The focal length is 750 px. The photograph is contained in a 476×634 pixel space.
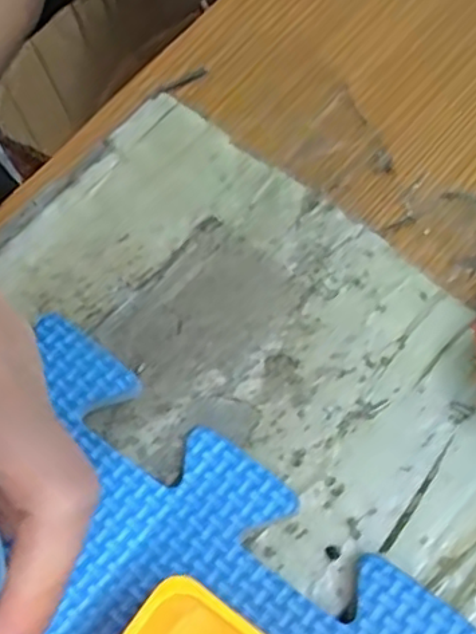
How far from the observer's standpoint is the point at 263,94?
0.257 meters

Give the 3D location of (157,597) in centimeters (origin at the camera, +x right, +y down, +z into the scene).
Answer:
(-1.6, 5.5, 14.4)

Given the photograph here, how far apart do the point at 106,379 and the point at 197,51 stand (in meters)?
0.124

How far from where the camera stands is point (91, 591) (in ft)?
0.594

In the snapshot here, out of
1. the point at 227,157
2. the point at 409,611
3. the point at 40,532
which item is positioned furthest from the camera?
the point at 227,157

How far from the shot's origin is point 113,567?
0.184 metres

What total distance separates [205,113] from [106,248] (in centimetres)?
5.8

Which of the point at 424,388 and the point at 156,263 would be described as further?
the point at 156,263

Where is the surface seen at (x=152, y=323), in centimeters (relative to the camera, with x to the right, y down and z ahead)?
(-2.5, 0.2, 22.0)

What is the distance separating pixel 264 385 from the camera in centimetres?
21.0

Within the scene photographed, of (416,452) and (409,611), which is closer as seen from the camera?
(409,611)

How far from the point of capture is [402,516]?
0.625 feet

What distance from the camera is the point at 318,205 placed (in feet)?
0.766

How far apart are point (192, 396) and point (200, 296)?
3.1 centimetres

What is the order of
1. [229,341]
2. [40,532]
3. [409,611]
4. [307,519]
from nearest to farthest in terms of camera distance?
[40,532], [409,611], [307,519], [229,341]

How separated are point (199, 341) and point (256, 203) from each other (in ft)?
0.157

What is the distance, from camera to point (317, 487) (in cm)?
19.6

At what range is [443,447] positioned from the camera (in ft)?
0.647

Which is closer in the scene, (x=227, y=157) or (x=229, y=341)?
(x=229, y=341)

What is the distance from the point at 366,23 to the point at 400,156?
5.5 centimetres

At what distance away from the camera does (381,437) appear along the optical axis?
20.2 cm

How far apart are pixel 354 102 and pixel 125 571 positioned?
161 mm

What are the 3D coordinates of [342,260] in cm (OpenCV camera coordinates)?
(3.1, -1.6, 22.3)
